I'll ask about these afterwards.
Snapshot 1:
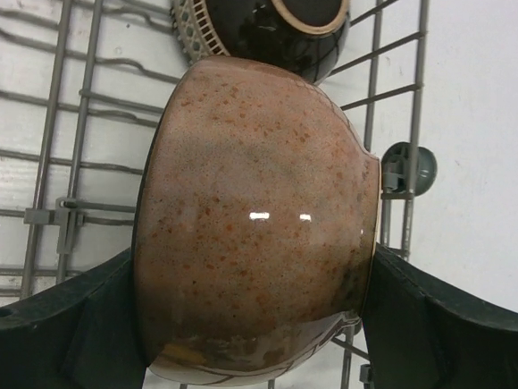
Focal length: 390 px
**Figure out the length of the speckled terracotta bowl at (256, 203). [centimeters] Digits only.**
9.9

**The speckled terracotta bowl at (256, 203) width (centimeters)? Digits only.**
6.9

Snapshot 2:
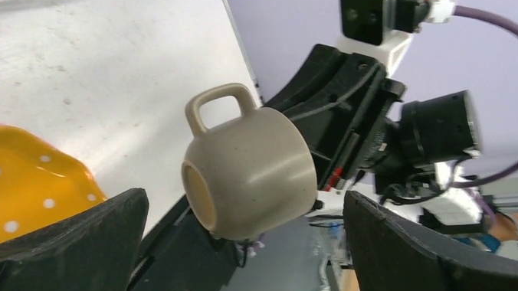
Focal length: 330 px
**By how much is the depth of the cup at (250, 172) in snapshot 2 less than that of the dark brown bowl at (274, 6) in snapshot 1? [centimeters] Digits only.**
3.9

